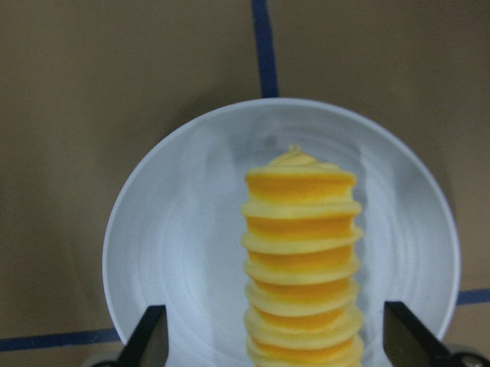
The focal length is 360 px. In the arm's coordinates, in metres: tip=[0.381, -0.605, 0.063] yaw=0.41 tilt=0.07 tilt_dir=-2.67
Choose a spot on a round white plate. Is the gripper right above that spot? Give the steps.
Round white plate: at (174, 252)
Spot straight below the gripper: (272, 291)
Error right in the image ≈ -0.062 m
Error up in the image ≈ 0.008 m
Image right, in the arm's axes = (cos(yaw), sin(yaw)) = (cos(0.41), sin(0.41)) = (0.917, 0.399)
Image up, in the arm's axes = (-sin(yaw), cos(yaw)) = (-0.399, 0.917)
Move = error right · image right + error up · image up = -0.062 · (0.917, 0.399) + 0.008 · (-0.399, 0.917) = (-0.060, -0.017) m
Target = tip + move = (0.381, -0.605) + (-0.060, -0.017) = (0.321, -0.622) m
Length of the move = √((-0.060)² + (-0.017)²) = 0.062 m
Lined up (within 0.02 m)? 0.062 ≥ 0.02, so no
